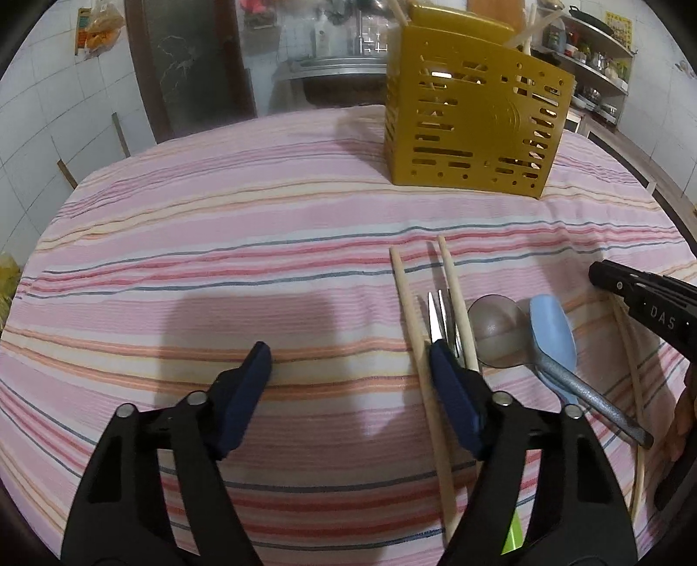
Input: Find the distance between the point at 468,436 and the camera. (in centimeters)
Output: 6.5 centimeters
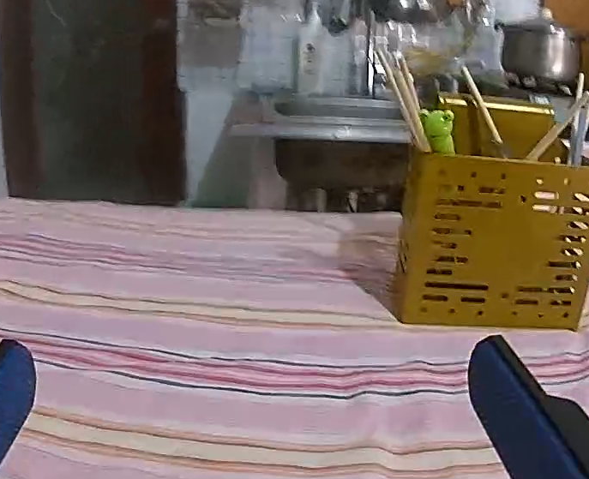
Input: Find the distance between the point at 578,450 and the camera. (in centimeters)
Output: 7.0 centimeters
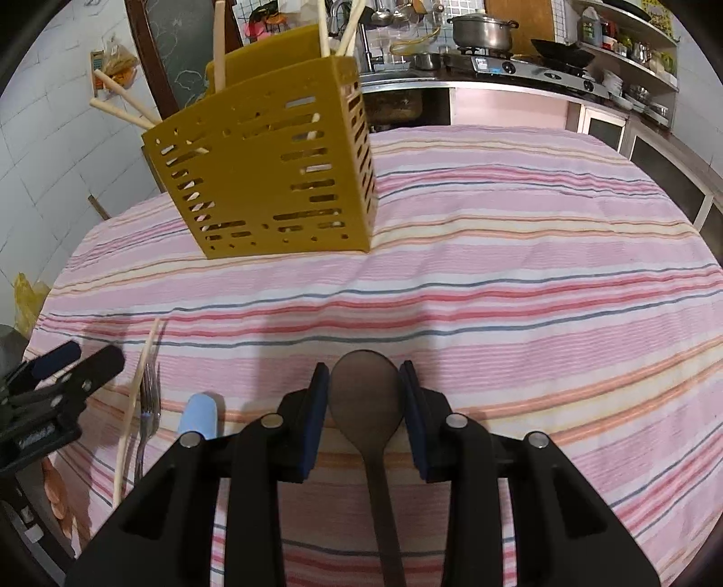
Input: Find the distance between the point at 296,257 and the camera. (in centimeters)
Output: 19.6 centimeters
